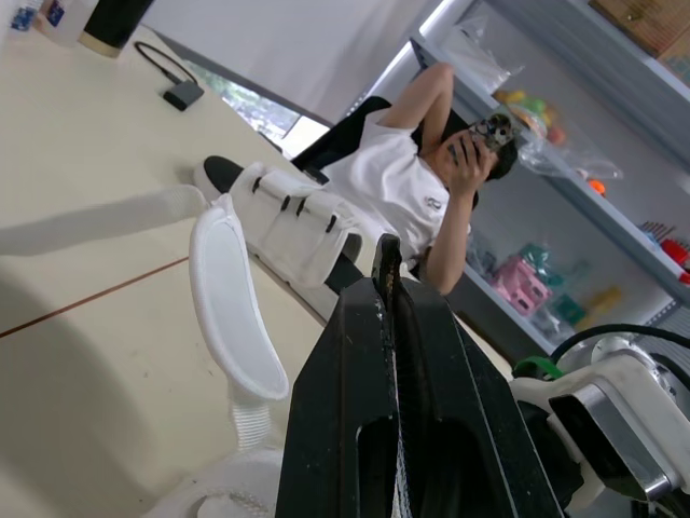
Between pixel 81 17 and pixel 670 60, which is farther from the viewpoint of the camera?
pixel 670 60

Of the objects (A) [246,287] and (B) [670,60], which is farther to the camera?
(B) [670,60]

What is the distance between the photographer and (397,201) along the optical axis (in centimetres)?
105.3

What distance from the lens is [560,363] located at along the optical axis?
24.3 centimetres

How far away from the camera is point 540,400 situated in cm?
18.5

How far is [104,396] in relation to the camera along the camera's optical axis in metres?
0.169

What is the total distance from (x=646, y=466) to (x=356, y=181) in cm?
93.4

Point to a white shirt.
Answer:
[392, 199]

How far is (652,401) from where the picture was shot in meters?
0.154

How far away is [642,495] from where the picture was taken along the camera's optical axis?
14.4 cm

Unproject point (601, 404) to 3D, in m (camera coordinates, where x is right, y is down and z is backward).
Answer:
(0.096, 0.054, -0.156)

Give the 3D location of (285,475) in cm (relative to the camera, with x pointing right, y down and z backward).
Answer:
(-0.8, 2.8, -5.5)

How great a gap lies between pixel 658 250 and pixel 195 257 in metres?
1.561

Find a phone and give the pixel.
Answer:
[495,131]

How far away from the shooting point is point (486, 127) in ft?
2.885

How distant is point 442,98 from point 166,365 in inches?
41.31

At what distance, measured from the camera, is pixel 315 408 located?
2.43 inches

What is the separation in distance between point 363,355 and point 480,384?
0.018 m

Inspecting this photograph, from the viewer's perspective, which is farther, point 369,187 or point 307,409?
point 369,187
